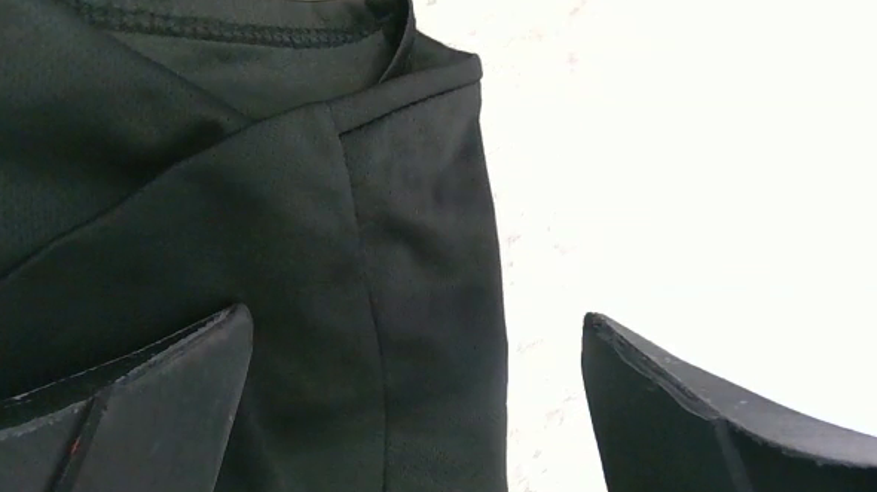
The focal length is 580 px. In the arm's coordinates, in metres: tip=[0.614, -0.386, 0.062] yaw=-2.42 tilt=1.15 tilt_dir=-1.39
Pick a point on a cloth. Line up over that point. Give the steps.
Cloth: pixel (259, 191)
Going straight down, the gripper lands at: (343, 315)
Offset right in the picture ≈ -0.030 m
Offset up in the picture ≈ 0.033 m
Picture right, in the arm's axes = (cos(yaw), sin(yaw)) = (cos(-2.42), sin(-2.42)) = (-0.751, -0.661)
Picture up, in the arm's axes = (-sin(yaw), cos(yaw)) = (0.661, -0.751)
Move = offset right × picture right + offset up × picture up = -0.030 × (-0.751, -0.661) + 0.033 × (0.661, -0.751) = (0.044, -0.005) m
Goal = tip + move = (0.614, -0.386) + (0.044, -0.005) = (0.658, -0.391) m
Distance to move = √(0.044² + (-0.005)²) = 0.044 m
Lined up before moving (within 0.02 m)? 0.044 ≥ 0.02, so no
